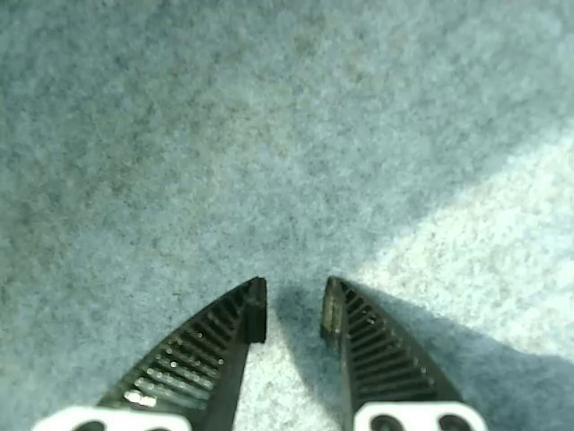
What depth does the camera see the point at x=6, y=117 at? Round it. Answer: 0.15 metres.
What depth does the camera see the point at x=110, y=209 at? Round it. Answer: 0.14 metres.
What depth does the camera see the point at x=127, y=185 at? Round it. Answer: 0.14 metres.
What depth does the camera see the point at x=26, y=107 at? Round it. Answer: 0.14 metres.
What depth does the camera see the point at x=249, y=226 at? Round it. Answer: 0.13 metres.
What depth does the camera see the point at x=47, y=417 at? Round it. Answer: 0.15 metres.
